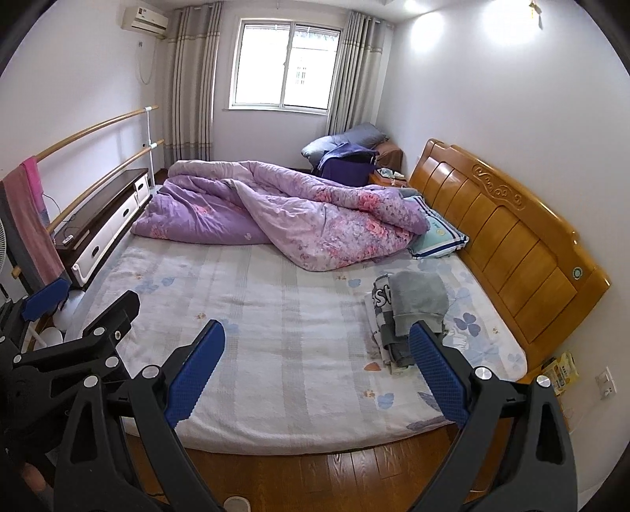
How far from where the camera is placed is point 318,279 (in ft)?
3.490

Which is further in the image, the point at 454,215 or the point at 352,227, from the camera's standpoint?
the point at 454,215

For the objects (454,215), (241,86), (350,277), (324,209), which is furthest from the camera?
(241,86)

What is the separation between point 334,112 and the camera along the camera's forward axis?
111.83 inches

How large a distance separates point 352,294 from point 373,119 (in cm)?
301.4

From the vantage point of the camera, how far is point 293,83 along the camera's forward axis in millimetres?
2662

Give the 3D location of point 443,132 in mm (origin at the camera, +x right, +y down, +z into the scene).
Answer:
(1101, -1072, 1687)

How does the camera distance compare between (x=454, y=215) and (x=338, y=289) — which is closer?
(x=338, y=289)

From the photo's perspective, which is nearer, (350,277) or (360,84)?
(350,277)

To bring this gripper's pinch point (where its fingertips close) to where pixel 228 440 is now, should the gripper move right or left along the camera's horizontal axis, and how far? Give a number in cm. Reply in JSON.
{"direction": "left", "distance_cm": 24.4}

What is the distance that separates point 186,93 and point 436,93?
2.935 metres

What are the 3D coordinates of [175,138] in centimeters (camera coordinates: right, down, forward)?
(-194.3, -162.2, 264.4)

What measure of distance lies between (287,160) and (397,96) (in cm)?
173.1

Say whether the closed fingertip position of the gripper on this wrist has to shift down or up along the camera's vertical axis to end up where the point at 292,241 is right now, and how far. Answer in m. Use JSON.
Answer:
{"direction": "up", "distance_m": 0.106}

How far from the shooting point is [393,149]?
94.82 inches

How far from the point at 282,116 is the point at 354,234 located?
2.516m

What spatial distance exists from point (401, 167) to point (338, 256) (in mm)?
1872

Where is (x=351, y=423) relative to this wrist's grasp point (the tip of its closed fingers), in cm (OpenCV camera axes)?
(10.3, 45.9, 46.1)

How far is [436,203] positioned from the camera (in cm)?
163.0

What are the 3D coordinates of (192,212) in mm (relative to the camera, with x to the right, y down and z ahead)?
(-658, -231, 1165)

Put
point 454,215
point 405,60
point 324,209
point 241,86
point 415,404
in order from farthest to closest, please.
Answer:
point 241,86
point 405,60
point 454,215
point 324,209
point 415,404

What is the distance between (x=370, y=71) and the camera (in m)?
2.557

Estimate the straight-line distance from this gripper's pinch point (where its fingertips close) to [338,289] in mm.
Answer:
914

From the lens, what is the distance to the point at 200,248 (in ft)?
3.581

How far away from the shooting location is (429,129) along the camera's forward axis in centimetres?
188.7

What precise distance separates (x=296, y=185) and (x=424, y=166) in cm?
116.8

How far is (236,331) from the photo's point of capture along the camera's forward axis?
785mm
